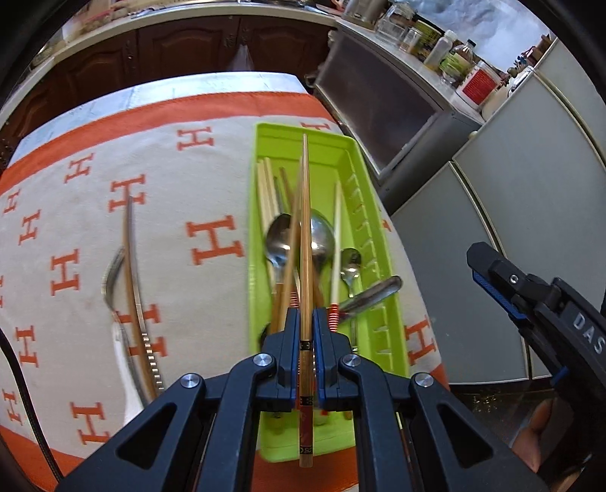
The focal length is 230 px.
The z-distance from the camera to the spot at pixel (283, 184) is 0.243 m.
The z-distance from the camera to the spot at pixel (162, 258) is 0.181 m.
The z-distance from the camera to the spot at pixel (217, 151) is 0.242 m.
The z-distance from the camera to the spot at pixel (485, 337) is 0.398 m.
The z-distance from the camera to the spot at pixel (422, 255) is 0.580 m.
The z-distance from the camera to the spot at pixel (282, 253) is 0.187 m.
